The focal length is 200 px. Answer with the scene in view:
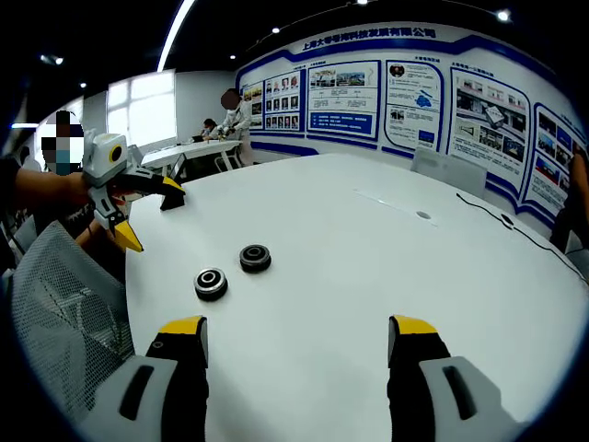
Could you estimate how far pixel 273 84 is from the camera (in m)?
2.668

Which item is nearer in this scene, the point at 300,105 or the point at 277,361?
the point at 277,361

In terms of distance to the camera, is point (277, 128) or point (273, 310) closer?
point (273, 310)

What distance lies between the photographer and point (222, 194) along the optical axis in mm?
506

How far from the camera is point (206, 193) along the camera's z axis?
0.519 meters

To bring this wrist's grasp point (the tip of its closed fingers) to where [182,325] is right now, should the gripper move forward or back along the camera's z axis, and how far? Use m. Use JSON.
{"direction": "back", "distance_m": 0.046}

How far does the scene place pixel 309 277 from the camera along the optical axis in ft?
0.817

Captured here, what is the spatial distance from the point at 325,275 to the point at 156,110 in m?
4.232

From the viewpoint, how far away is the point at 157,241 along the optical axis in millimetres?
304

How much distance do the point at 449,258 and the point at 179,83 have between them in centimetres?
456.1

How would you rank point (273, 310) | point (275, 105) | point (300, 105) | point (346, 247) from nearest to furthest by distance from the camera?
point (273, 310) → point (346, 247) → point (300, 105) → point (275, 105)

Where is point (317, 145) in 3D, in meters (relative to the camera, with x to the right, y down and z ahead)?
(0.276, -1.197, 2.660)

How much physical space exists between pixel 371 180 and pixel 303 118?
2447mm

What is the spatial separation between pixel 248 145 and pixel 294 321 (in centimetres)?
242.1

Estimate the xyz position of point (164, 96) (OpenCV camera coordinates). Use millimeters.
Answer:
(-2605, -2564, 2446)

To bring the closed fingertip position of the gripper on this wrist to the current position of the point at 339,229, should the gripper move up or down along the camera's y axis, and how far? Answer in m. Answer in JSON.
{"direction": "up", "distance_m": 0.058}

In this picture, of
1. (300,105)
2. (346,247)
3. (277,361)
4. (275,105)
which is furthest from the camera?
(275,105)

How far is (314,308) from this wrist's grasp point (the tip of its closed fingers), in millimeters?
86

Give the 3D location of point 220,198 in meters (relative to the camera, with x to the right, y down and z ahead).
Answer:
(-0.205, -0.078, 0.481)

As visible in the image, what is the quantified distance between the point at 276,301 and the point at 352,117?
245.3 cm

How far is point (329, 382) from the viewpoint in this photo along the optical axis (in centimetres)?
13.0

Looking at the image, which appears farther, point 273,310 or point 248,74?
point 248,74

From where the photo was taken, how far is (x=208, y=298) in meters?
0.202

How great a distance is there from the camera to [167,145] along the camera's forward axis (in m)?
2.929

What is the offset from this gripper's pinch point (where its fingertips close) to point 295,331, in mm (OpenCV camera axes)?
(-6, 44, 53)

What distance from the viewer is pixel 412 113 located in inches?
60.05

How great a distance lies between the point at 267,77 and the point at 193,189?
3352 mm
